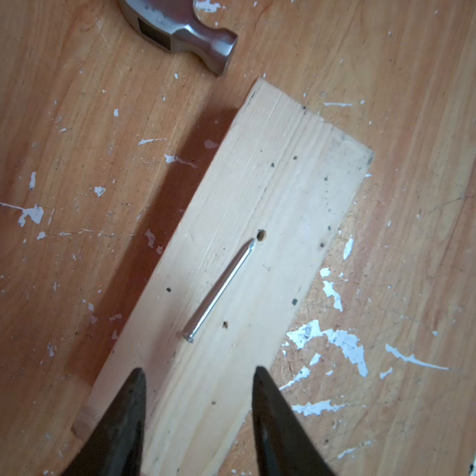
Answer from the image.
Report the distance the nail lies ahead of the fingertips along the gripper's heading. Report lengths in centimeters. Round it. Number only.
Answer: 5
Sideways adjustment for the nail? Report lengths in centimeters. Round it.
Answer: right by 1
